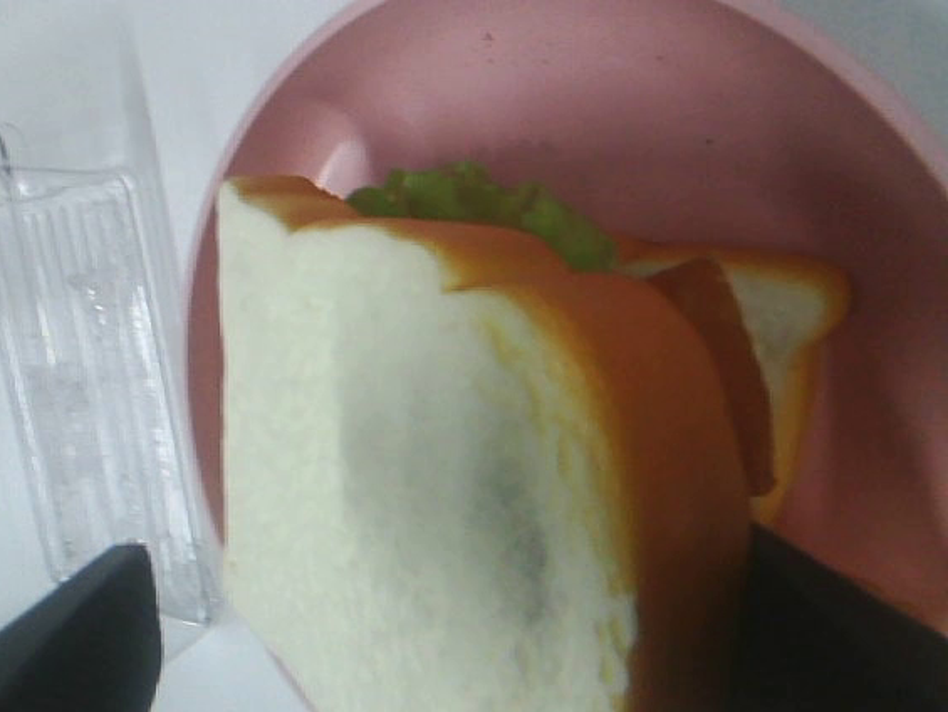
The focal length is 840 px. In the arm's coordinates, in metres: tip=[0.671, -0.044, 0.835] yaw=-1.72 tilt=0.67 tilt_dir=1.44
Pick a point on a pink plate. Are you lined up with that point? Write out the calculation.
Pink plate: at (682, 118)
Going straight down, the gripper lands at: (412, 589)
Error right in the picture ≈ -0.002 m
Error up in the picture ≈ 0.059 m
Picture right, in the arm's axes = (cos(yaw), sin(yaw)) = (cos(-1.72), sin(-1.72)) = (-0.149, -0.989)
Picture up, in the arm's axes = (-sin(yaw), cos(yaw)) = (0.989, -0.149)
Move = error right × picture right + error up × picture up = -0.002 × (-0.149, -0.989) + 0.059 × (0.989, -0.149) = (0.059, -0.007) m
New position = tip + move = (0.671, -0.044) + (0.059, -0.007) = (0.730, -0.051) m
Distance to move = √(0.059² + (-0.007)²) = 0.059 m
Lined up (within 0.02 m)? 0.059 ≥ 0.02, so no
